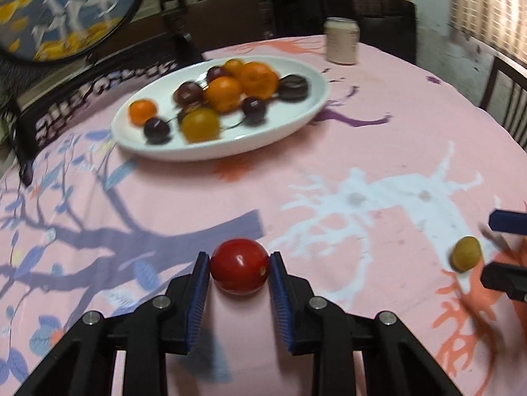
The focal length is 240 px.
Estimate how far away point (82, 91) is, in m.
0.317
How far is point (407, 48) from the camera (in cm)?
105.2
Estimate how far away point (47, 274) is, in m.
0.151
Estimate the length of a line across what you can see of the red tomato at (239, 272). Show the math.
Physical size ≈ 3.0 cm
Opposite edges: (239, 237), (239, 295)
Size in the image = 295 − 237 = 58 px
